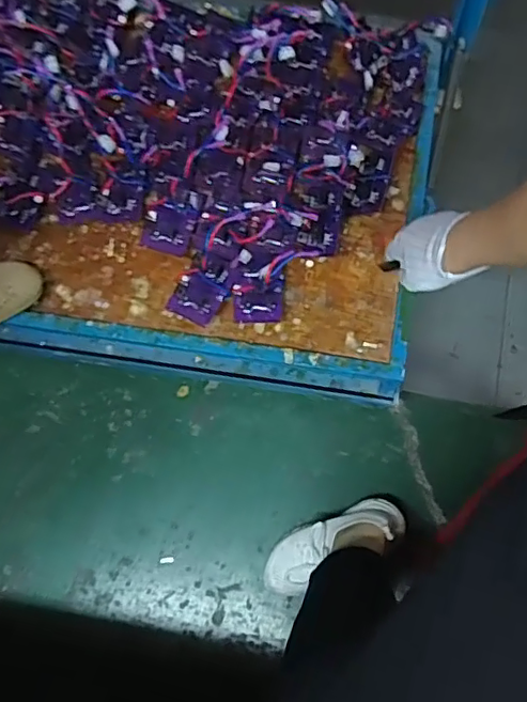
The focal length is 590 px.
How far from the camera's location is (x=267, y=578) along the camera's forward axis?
0.908 metres

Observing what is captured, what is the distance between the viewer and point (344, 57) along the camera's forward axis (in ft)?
2.953

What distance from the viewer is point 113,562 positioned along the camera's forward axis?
0.958m

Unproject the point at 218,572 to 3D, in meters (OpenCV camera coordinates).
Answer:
(-0.070, 0.358, 0.945)

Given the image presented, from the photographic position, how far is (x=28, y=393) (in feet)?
3.390

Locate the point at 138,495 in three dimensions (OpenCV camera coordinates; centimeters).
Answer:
(-20.3, 24.1, 98.6)

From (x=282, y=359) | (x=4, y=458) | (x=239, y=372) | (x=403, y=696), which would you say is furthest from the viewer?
(x=4, y=458)

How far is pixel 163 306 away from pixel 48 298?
16.4cm

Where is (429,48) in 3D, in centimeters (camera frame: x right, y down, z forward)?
(25.2, -45.3, 90.4)

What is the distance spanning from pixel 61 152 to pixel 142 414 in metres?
0.423

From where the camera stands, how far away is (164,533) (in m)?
0.970

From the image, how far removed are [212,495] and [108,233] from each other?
444 millimetres

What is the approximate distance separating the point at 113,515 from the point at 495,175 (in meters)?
1.277

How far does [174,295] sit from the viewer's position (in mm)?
815

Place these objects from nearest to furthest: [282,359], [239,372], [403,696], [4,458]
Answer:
[403,696], [282,359], [239,372], [4,458]

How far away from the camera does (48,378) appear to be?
3.412 ft

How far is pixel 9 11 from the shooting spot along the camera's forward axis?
86.2 cm

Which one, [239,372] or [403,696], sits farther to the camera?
[239,372]

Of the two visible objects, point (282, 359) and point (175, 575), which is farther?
point (175, 575)

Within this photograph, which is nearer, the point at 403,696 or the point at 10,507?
the point at 403,696

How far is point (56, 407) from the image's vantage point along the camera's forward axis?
3.376ft

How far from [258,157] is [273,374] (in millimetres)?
315

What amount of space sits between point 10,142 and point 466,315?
0.776 m
